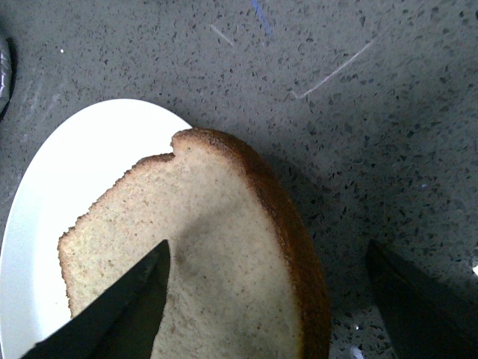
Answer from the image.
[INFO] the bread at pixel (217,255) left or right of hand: left
